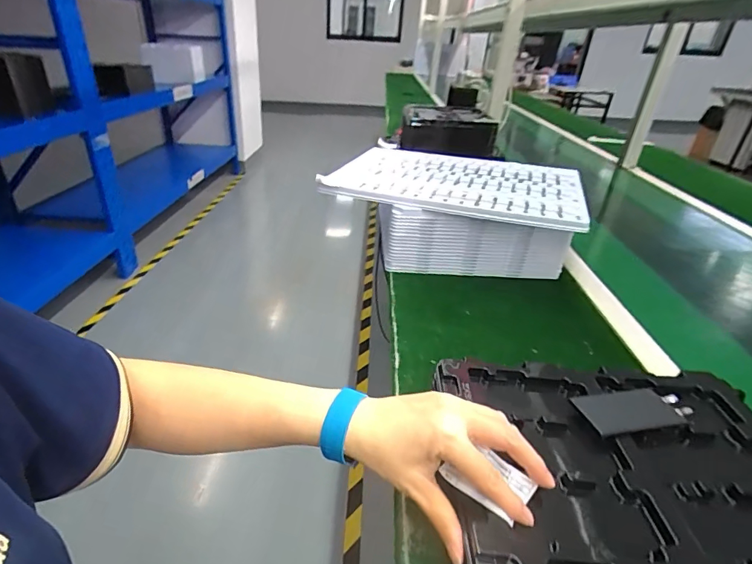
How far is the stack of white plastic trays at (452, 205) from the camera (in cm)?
80.7
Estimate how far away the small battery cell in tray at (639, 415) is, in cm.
38.3
